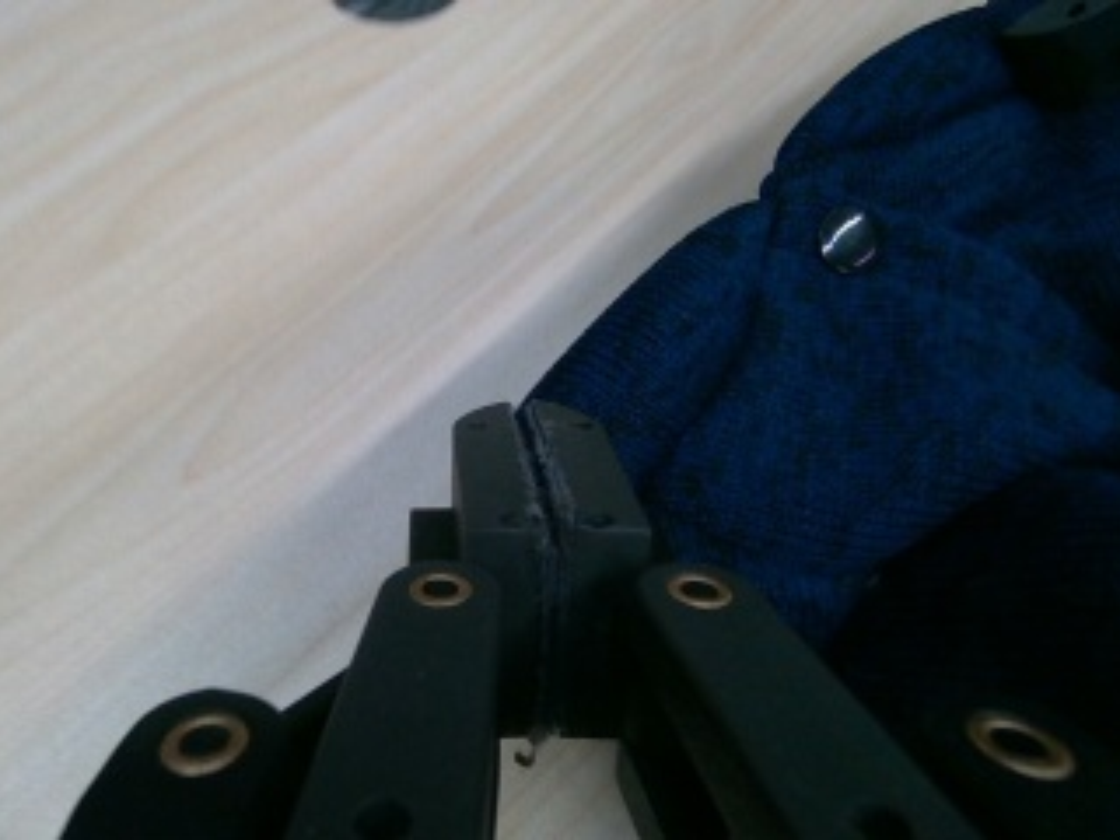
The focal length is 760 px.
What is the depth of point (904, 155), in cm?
14.3
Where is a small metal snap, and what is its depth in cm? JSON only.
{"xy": [848, 239], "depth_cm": 13.0}
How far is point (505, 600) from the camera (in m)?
0.080
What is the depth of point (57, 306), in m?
0.201
